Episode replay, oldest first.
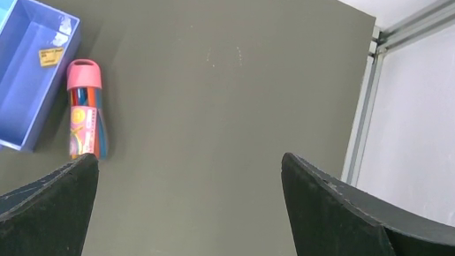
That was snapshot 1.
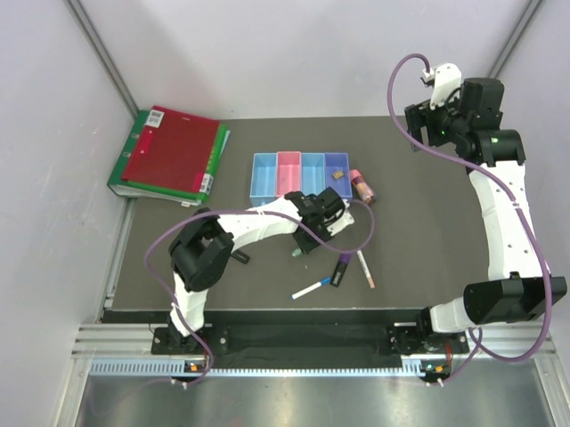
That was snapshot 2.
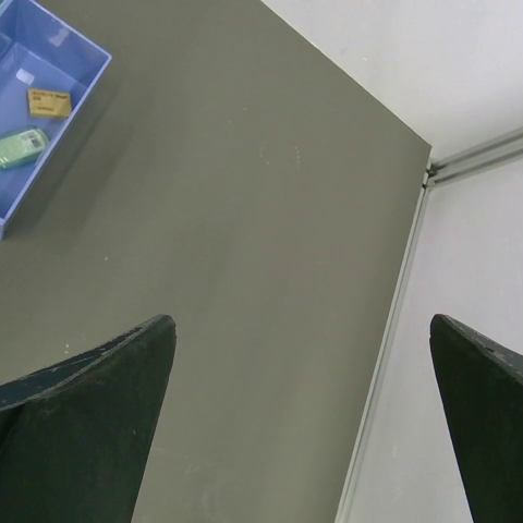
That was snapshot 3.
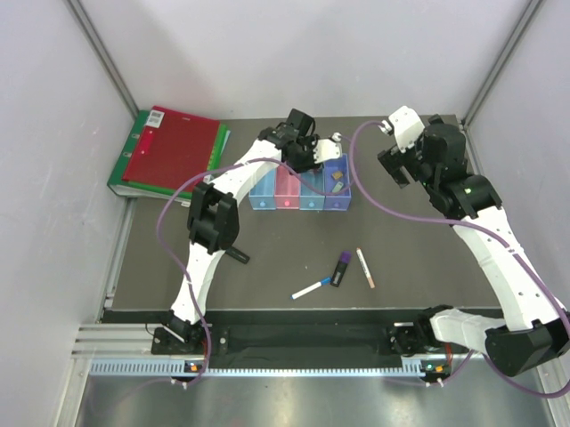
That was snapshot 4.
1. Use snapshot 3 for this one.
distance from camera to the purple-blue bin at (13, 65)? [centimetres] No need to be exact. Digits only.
37
